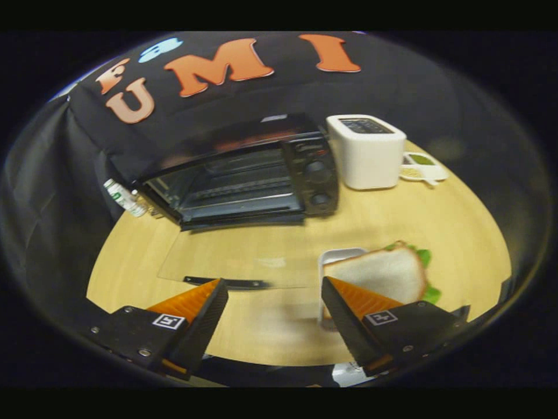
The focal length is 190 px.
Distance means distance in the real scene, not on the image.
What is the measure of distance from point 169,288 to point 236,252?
0.616 ft

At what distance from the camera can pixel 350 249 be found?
0.25 metres

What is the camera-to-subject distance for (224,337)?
23.6 centimetres

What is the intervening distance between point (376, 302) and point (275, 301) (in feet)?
0.69

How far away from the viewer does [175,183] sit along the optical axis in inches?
15.36

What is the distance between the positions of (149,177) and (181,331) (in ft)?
1.10

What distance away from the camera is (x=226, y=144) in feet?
0.92

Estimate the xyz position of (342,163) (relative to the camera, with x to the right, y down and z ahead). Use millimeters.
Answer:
(125, -103, 350)

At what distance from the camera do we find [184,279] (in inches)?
13.14

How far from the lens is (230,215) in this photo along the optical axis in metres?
0.38

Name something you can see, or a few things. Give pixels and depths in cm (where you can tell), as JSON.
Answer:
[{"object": "white tray", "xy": [333, 257]}, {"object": "worktop", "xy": [418, 215], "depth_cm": 29.4}, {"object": "sandwich", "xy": [387, 273]}, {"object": "oven", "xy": [245, 177]}]

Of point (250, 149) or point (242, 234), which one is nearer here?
point (250, 149)

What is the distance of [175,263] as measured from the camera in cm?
37.5

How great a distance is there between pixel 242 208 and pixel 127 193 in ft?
1.63

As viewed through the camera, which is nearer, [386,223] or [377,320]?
[377,320]

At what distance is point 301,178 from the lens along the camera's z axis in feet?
0.88

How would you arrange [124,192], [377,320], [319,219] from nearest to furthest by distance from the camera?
[377,320]
[319,219]
[124,192]

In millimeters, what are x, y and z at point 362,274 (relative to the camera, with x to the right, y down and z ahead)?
(96, 84, 189)
